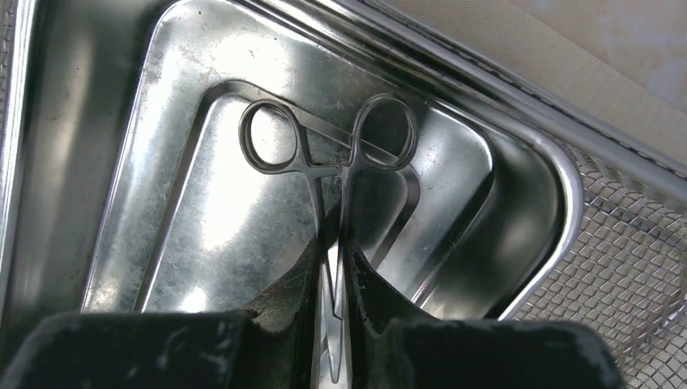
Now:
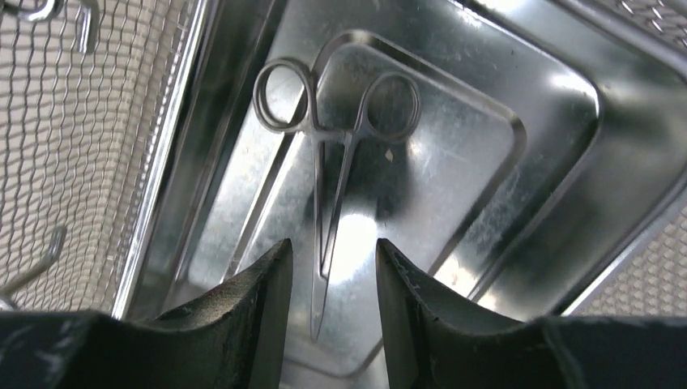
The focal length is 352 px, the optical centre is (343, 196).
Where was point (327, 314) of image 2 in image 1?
hidden
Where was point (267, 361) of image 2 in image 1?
on the gripper
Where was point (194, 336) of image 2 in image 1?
on the gripper
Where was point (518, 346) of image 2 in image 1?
on the gripper
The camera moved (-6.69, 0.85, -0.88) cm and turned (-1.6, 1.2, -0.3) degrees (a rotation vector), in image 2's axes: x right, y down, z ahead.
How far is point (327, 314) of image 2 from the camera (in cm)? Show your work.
Same point in image 1: hidden, so can't triangulate
Estimated depth ≈ 19.3 cm
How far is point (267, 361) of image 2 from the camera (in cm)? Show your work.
Same point in image 1: it moves with the camera, so can't triangulate
Estimated depth ≈ 9.4 cm
